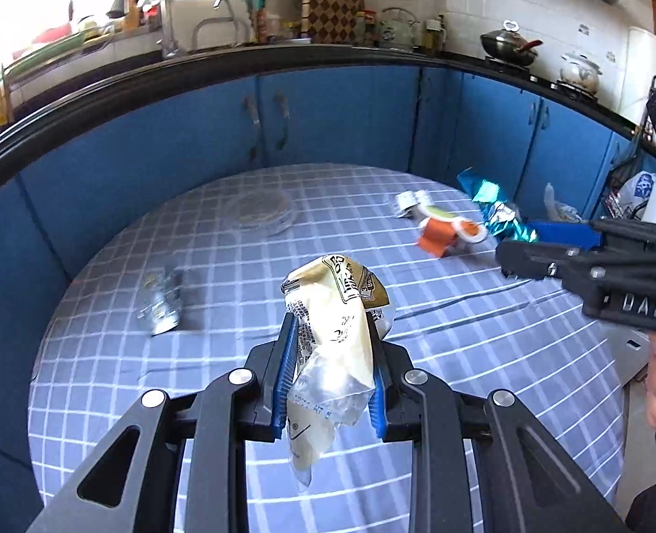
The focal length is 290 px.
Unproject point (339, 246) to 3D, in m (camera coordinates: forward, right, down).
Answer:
(0.289, 0.011, -0.020)

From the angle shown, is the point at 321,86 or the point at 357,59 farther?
the point at 357,59

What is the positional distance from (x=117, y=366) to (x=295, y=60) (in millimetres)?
522

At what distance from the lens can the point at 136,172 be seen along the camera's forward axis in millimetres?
298

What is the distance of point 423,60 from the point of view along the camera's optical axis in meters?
0.810

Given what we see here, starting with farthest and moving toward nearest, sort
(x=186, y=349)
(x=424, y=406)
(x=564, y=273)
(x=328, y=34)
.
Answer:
(x=328, y=34)
(x=186, y=349)
(x=564, y=273)
(x=424, y=406)

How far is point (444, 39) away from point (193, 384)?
73.42 inches

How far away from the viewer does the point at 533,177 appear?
1.056 m

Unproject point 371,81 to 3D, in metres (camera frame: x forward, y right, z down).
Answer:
(0.627, 0.111, -0.469)

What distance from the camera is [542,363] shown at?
18.5 cm

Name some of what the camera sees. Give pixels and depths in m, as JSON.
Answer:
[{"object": "checked round table", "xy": [266, 466], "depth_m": 0.142}, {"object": "crumpled cream wrapper", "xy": [329, 328], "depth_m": 0.100}]

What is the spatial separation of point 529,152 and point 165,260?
140.6 cm

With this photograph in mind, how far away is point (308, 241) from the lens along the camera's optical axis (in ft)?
0.969

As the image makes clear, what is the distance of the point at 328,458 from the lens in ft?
0.485

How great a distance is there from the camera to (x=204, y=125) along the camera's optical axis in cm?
35.0

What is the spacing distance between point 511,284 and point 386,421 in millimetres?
253

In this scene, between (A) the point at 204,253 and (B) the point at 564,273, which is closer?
(B) the point at 564,273

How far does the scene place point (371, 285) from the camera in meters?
0.115
